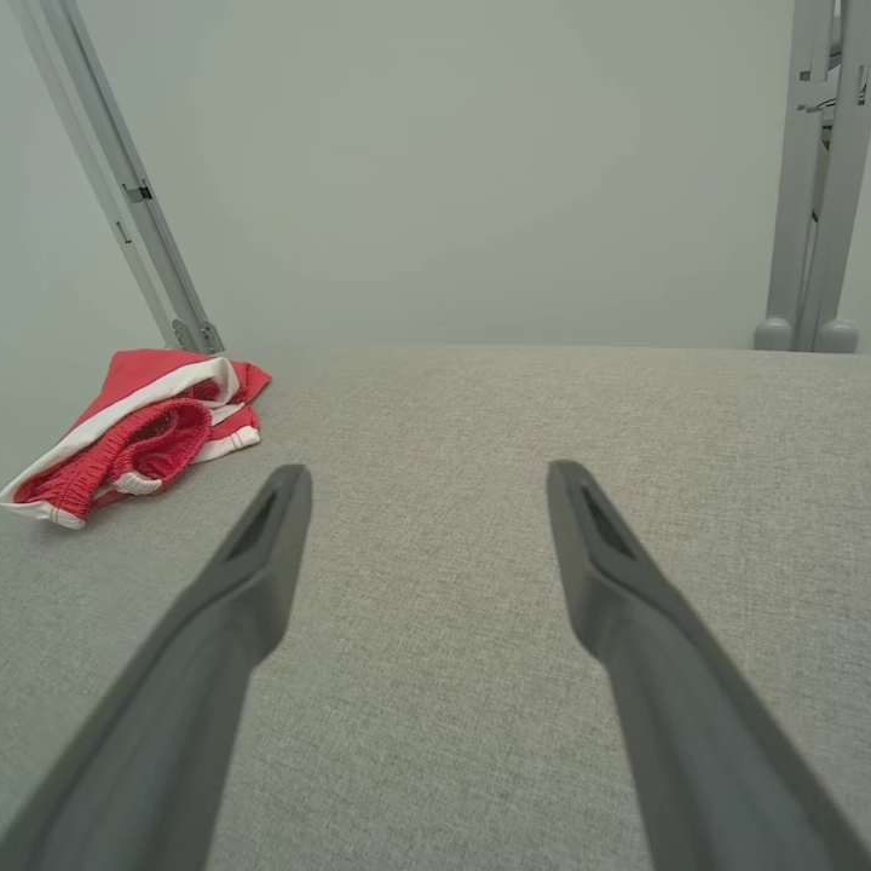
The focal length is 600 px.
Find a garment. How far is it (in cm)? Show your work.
Position in the image: (168, 419)
Edges: (3, 489), (252, 364)
Apparent size = √((252 − 3)² + (489 − 364)²) = 279 px
Actual size ≈ 21.0 cm
Distance from the camera = focal length × actual size / apparent size = 600 × 21.0 / 279 = 45.2 cm
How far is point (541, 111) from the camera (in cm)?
69.8
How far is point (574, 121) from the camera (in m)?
0.689
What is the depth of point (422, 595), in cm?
28.8
